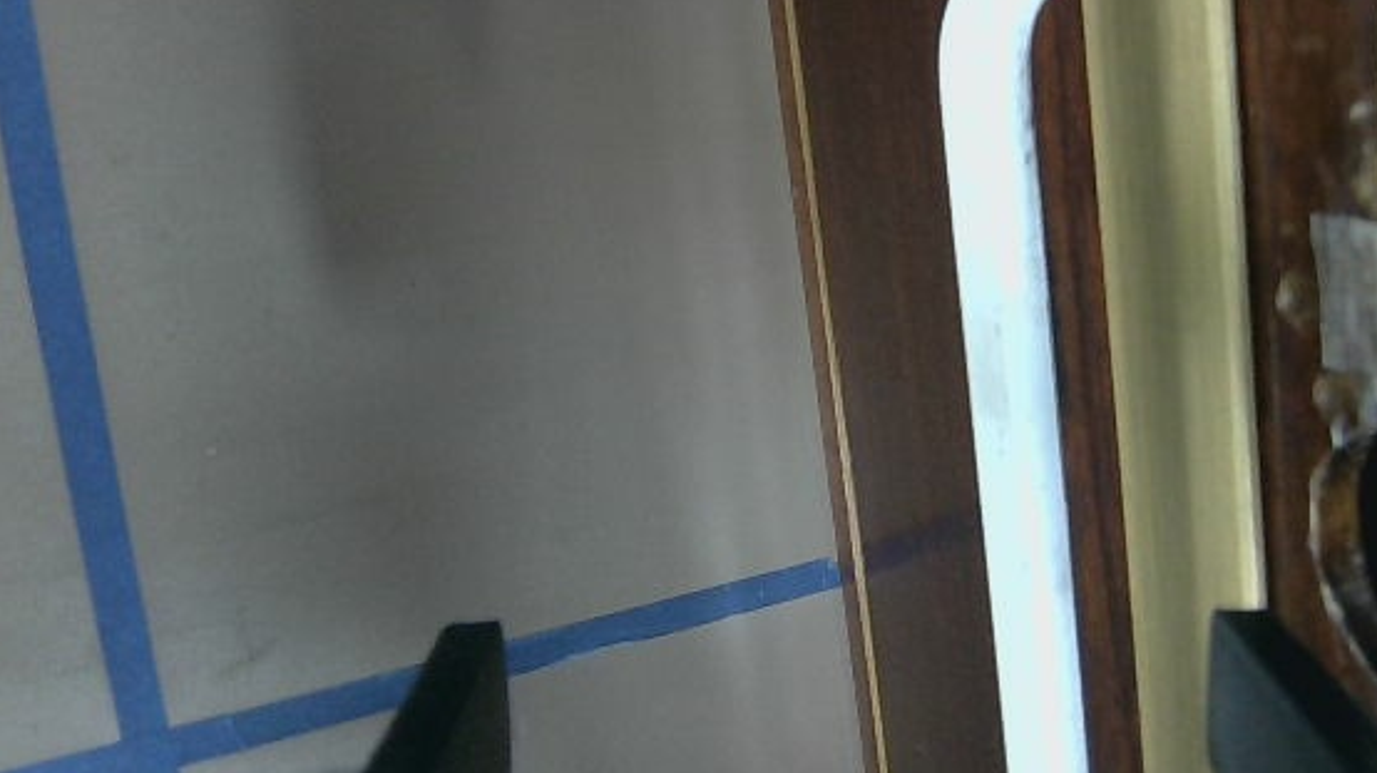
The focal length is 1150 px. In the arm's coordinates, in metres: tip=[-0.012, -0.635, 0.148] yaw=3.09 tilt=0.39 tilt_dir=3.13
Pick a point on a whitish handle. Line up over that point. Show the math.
Whitish handle: pixel (1010, 371)
Going straight down, the gripper lands at: (592, 399)
Gap right in the picture ≈ 0.023 m
Gap up in the picture ≈ 0.036 m
Picture right, in the arm's axes = (cos(yaw), sin(yaw)) = (cos(3.09), sin(3.09)) = (-0.999, 0.052)
Picture up, in the arm's axes = (-sin(yaw), cos(yaw)) = (-0.052, -0.999)
Move = gap right × picture right + gap up × picture up = 0.023 × (-0.999, 0.052) + 0.036 × (-0.052, -0.999) = (-0.025, -0.035) m
Target = tip + move = (-0.012, -0.635) + (-0.025, -0.035) = (-0.037, -0.670) m
Distance to move = √((-0.025)² + (-0.035)²) = 0.043 m
Lined up already (within 0.02 m)? 0.043 ≥ 0.02, so no
